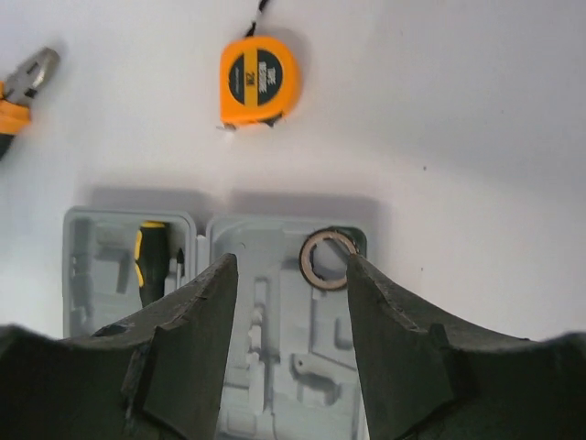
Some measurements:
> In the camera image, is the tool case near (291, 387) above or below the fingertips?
Below
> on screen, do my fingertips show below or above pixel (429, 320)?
Above
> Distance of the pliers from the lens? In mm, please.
300 mm
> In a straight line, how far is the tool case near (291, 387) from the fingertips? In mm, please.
155 mm
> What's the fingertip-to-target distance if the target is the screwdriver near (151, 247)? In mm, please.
165 mm
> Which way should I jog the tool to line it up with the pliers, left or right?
Left
